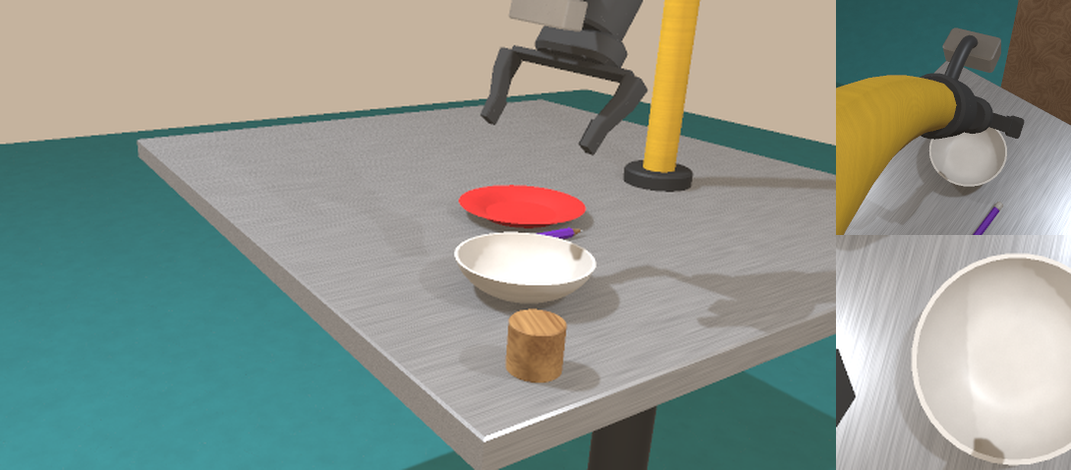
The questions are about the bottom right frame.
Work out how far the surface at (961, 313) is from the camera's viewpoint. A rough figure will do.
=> 9 inches
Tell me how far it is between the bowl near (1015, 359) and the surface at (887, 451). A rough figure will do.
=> 4 inches
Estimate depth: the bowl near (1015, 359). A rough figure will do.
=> 9 inches
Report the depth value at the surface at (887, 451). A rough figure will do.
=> 10 inches
